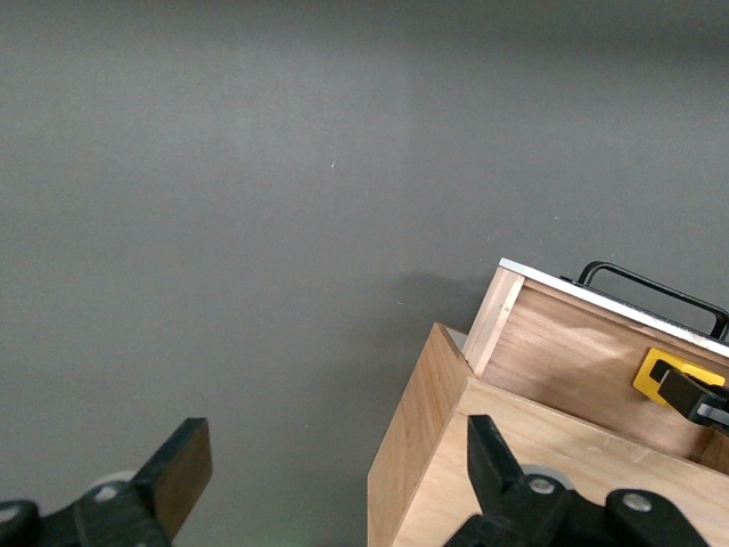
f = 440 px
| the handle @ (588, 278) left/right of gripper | Right. |
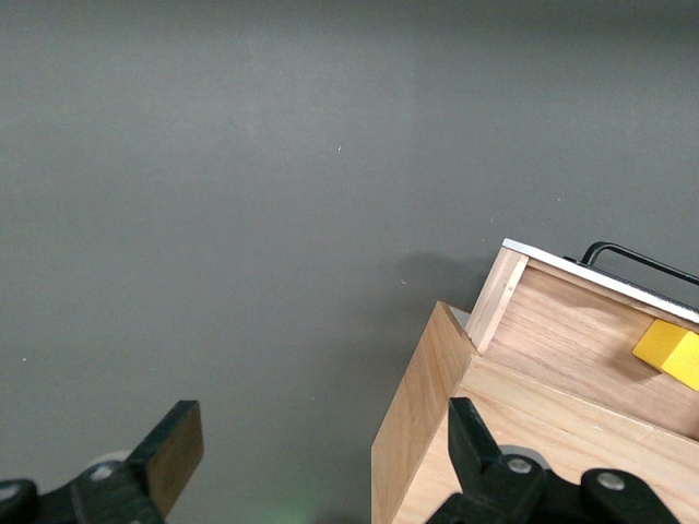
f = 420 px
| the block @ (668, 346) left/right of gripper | Right. |
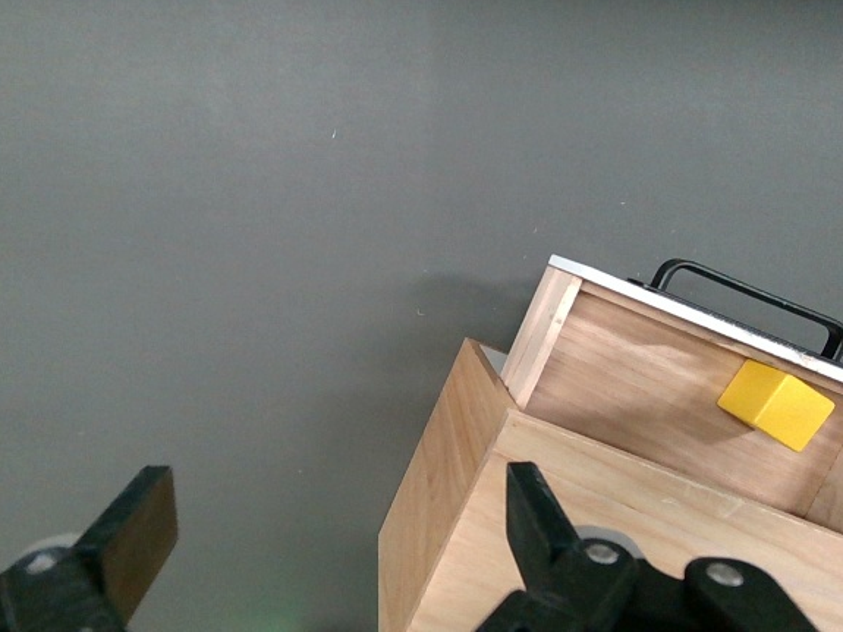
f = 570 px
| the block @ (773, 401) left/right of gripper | Right. |
